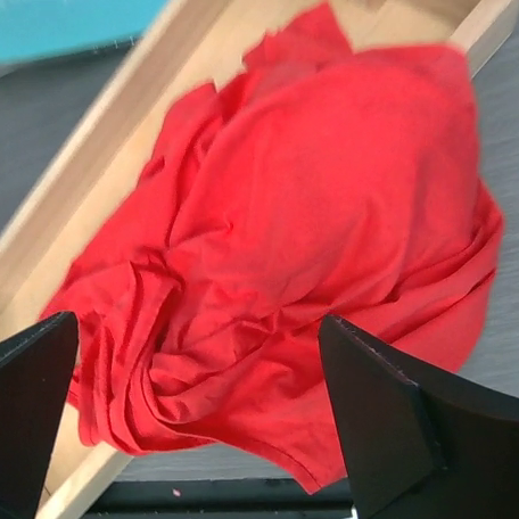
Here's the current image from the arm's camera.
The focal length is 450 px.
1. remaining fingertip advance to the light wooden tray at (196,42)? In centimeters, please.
35.4 centimeters
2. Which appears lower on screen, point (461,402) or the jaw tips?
point (461,402)
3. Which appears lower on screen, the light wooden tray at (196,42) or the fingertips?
the fingertips
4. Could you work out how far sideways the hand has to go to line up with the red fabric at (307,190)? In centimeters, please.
right: 6.7 centimeters
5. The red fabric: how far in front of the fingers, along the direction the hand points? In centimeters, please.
13.5 centimeters
